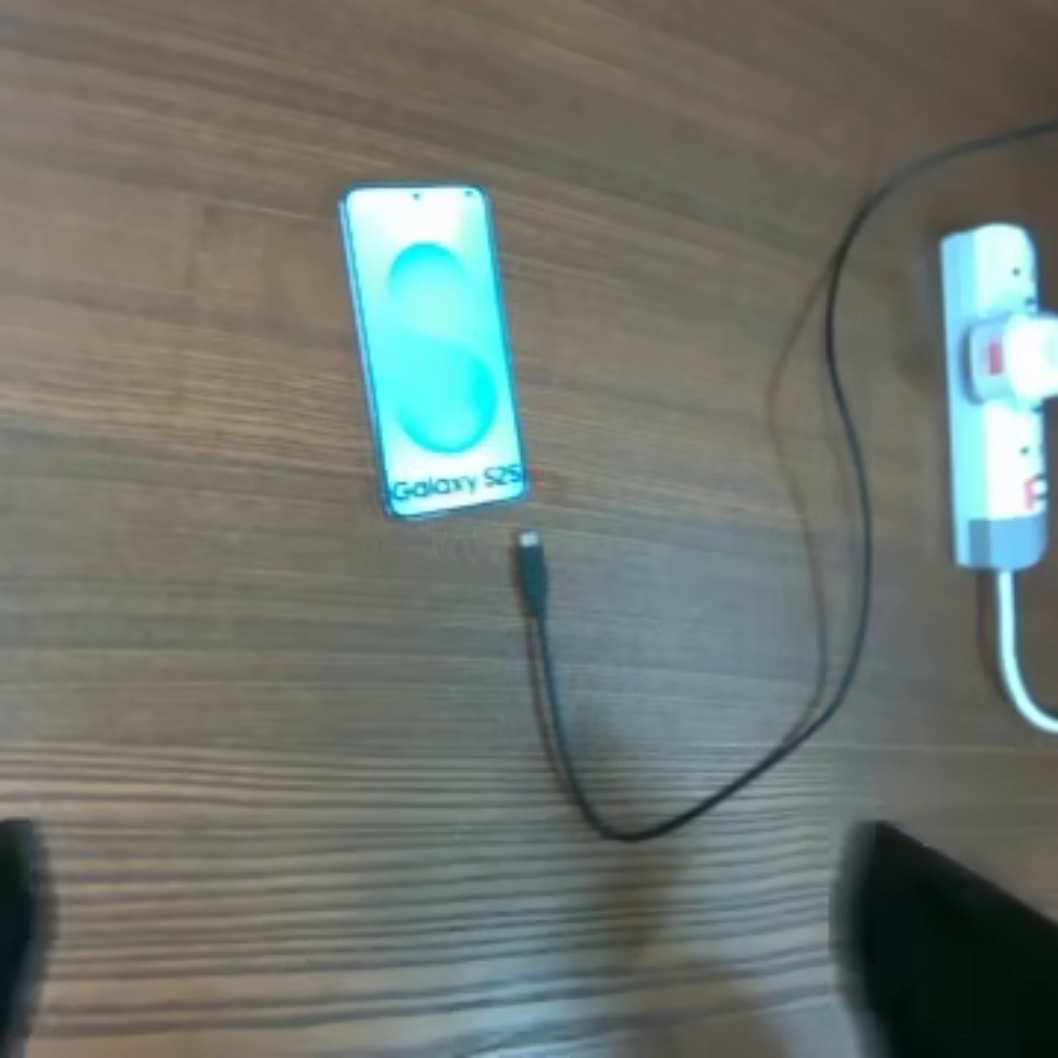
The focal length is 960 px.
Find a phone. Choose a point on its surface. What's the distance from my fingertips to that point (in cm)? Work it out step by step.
Where the fingertips would meet: pixel (444, 869), depth ≈ 9.5 cm
Phone: pixel (430, 348), depth ≈ 42.1 cm
Ahead = object depth - fingertip depth = 42.1 - 9.5 = 32.6 cm
Right of the fingertips ≈ -0.9 cm
Down from the fingertips ≈ -11.5 cm
Total distance = √(ahead² + right² + down²) = √(32.6² + (-0.9)² + (-11.5)²) = 34.6 cm
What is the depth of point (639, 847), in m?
0.481
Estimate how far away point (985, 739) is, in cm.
59.1
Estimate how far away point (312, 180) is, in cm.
40.6
